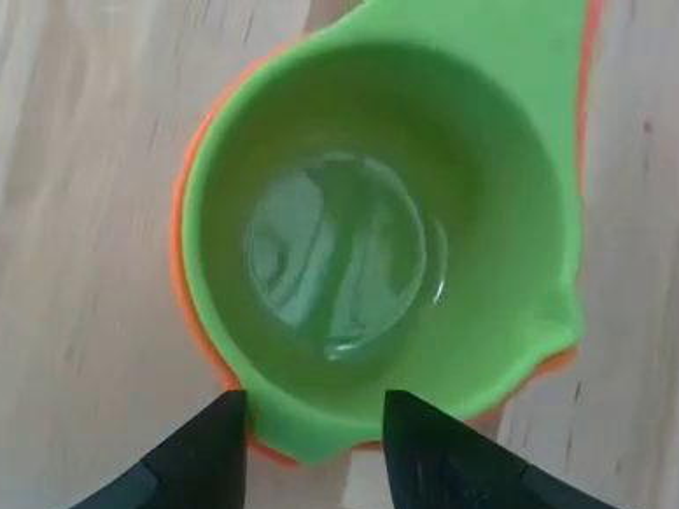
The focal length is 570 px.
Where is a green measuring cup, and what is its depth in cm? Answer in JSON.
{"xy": [378, 228], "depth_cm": 15.2}
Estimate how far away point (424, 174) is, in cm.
14.2
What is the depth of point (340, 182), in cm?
15.0
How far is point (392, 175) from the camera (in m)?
0.148
